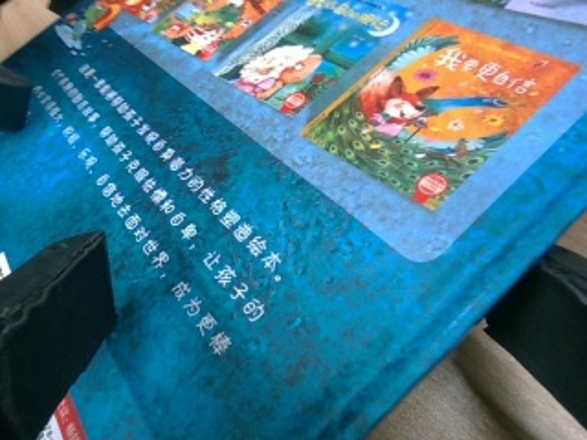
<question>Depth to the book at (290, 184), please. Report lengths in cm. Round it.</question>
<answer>10 centimeters.</answer>
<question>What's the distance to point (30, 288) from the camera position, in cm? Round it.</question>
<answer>6 centimeters.</answer>
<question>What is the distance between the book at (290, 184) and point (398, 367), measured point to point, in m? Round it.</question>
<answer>0.05 meters.</answer>
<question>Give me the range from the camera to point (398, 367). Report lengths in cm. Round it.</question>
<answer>7 centimeters.</answer>
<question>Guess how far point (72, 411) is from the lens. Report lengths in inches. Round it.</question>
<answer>3 inches.</answer>
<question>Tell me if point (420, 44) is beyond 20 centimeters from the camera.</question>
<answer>No.</answer>
